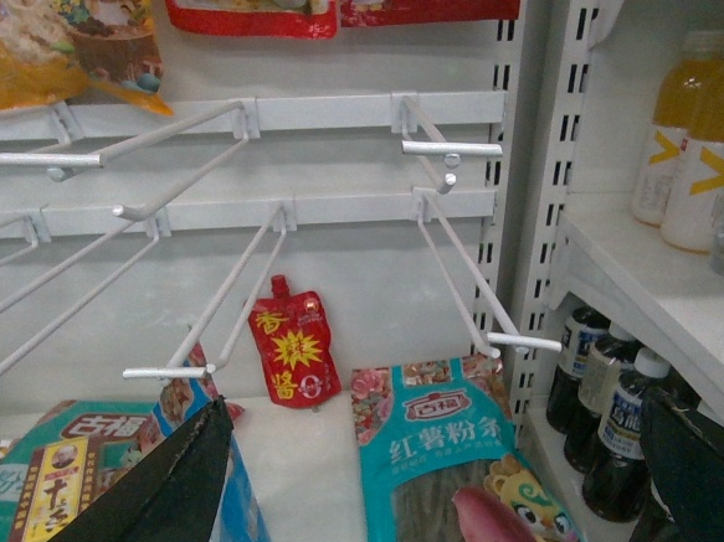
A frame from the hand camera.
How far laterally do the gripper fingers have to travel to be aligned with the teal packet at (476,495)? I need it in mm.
76 mm right

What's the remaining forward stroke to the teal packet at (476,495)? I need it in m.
About 0.239 m

